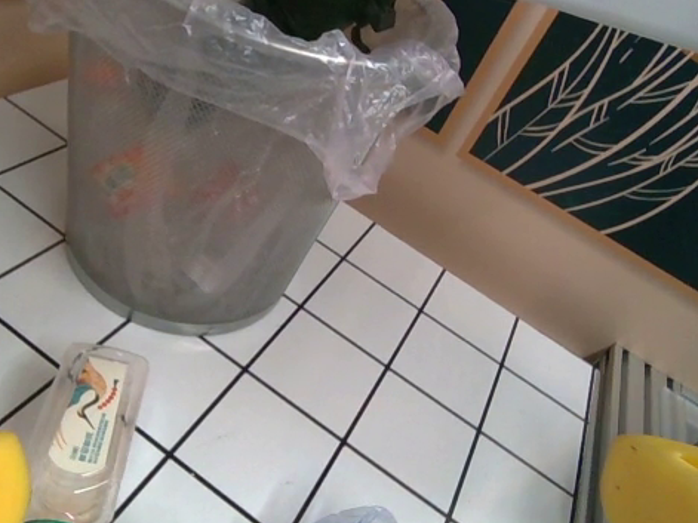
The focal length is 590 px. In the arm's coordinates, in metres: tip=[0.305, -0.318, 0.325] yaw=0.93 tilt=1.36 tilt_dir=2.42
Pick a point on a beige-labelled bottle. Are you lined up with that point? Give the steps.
Beige-labelled bottle: at (80, 431)
Spot straight below the gripper: below the image
Gap right in the image: about -0.052 m
Gap up in the image: about 0.147 m
Image right, in the arm's axes = (cos(yaw), sin(yaw)) = (cos(0.93), sin(0.93)) = (0.598, 0.802)
Image up, in the arm's axes = (-sin(yaw), cos(yaw)) = (-0.802, 0.598)
Move = gap right * image right + gap up * image up = -0.052 * (0.598, 0.802) + 0.147 * (-0.802, 0.598) = (-0.149, 0.046) m
Target = tip + move = (0.305, -0.318) + (-0.149, 0.046) = (0.156, -0.272) m
Distance to move = sqrt((-0.149)^2 + 0.046^2) = 0.156 m
Lined up (within 0.02 m)? 0.156 >= 0.02, so no
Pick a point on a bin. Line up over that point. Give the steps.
Bin: at (206, 172)
Spot straight below the gripper: below the image
Gap right in the image: about -0.022 m
Gap up in the image: about 0.274 m
Image right, in the arm's axes = (cos(yaw), sin(yaw)) = (cos(0.93), sin(0.93)) = (0.598, 0.802)
Image up, in the arm's axes = (-sin(yaw), cos(yaw)) = (-0.802, 0.598)
Move = gap right * image right + gap up * image up = -0.022 * (0.598, 0.802) + 0.274 * (-0.802, 0.598) = (-0.233, 0.146) m
Target = tip + move = (0.305, -0.318) + (-0.233, 0.146) = (0.072, -0.172) m
Distance to move = sqrt((-0.233)^2 + 0.146^2) = 0.275 m
Lined up already (within 0.02 m)? 0.275 >= 0.02, so no
